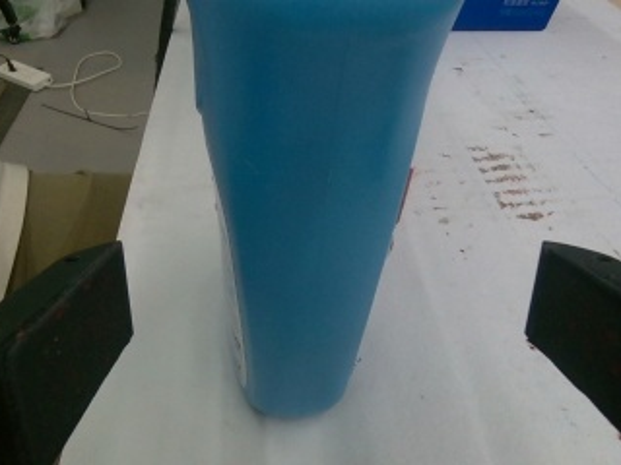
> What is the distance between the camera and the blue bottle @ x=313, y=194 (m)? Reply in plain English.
The depth of the blue bottle @ x=313, y=194 is 0.077 m.
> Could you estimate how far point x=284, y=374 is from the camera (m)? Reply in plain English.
Point x=284, y=374 is at a depth of 0.131 m.
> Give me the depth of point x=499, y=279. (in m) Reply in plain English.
Point x=499, y=279 has a depth from the camera of 0.220 m.
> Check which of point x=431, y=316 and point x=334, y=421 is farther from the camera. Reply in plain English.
Looking at point x=431, y=316 and point x=334, y=421, the one further back is point x=431, y=316.
